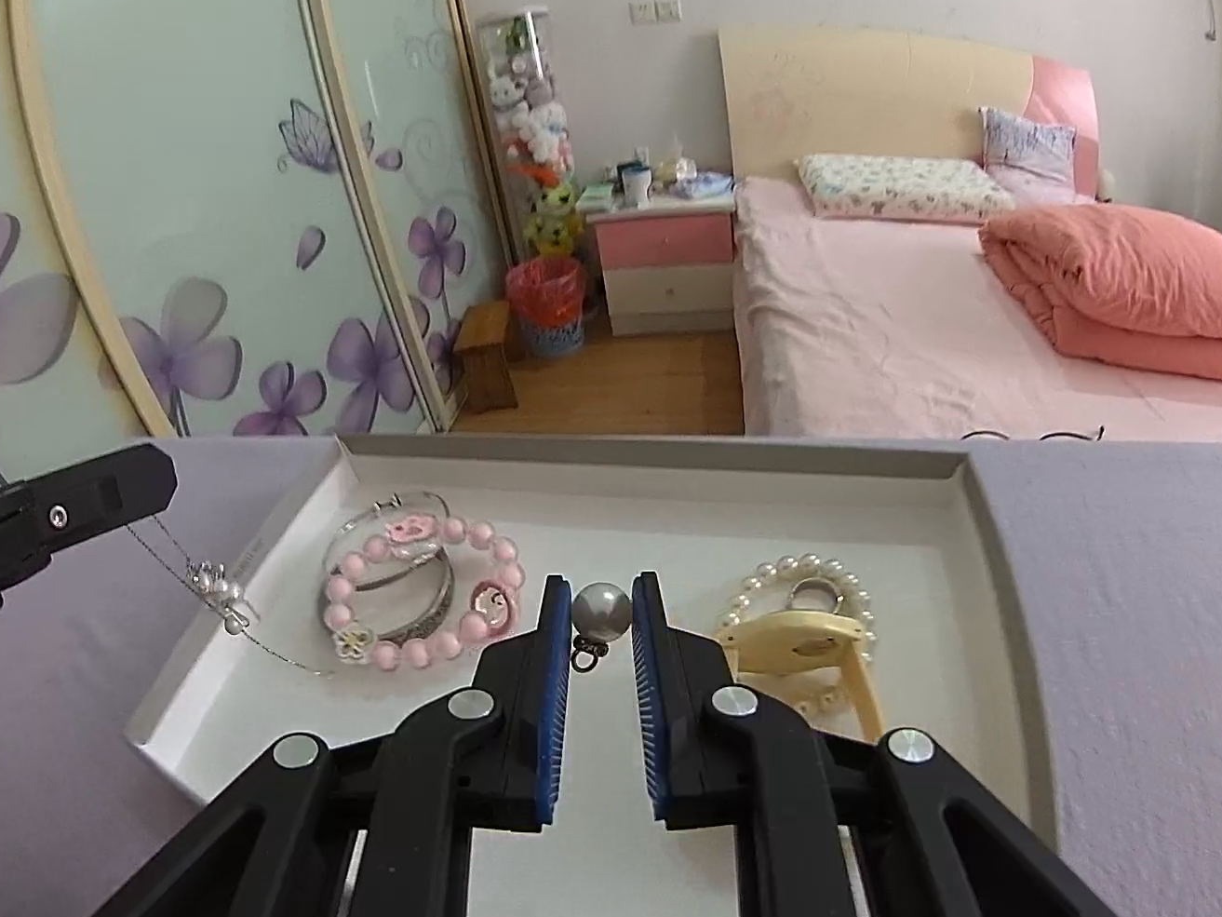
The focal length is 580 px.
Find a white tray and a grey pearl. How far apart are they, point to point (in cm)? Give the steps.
White tray: at (611, 896), depth ≈ 13.6 cm
Grey pearl: at (600, 610), depth ≈ 11.8 cm
Gap across the image ≈ 10.3 cm
Depth gap = 13.6 - 11.8 = 1.8 cm
Distance = sqrt(gap across the image^2 + depth gap^2) = sqrt(10.3^2 + 1.8^2) = 10.5 cm
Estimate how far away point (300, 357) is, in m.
1.107
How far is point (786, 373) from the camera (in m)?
0.906
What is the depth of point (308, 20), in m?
0.940
